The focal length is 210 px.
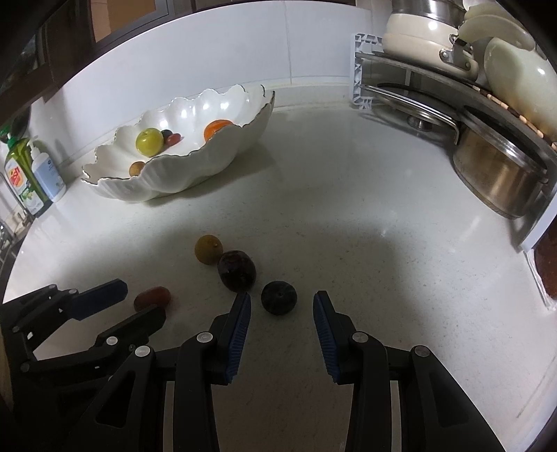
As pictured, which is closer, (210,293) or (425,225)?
(210,293)

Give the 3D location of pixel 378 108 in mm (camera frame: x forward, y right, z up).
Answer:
(366, 209, 282)

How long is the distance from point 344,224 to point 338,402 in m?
0.14

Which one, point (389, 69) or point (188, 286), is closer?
point (188, 286)

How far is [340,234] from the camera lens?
0.17m

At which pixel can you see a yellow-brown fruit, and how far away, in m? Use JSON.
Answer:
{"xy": [208, 249], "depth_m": 0.150}

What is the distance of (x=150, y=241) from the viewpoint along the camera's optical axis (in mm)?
181

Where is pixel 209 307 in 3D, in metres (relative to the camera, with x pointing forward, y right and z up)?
(0.138, -0.050, -0.047)

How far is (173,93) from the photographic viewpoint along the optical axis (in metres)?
0.32

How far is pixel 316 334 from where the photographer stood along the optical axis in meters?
0.12

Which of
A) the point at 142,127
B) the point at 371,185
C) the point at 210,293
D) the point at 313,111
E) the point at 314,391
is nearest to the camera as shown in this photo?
the point at 314,391

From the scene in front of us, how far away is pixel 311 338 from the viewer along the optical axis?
0.397 feet

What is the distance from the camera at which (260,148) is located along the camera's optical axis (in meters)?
0.27

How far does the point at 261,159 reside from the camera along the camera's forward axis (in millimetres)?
250

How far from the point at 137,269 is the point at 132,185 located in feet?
0.26

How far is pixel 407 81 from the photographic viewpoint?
323mm

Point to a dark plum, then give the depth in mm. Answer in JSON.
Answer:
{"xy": [237, 270], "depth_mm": 133}

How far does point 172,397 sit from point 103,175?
286 mm

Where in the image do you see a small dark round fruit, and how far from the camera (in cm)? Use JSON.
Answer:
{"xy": [279, 297], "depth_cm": 12.8}

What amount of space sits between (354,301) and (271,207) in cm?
11.1
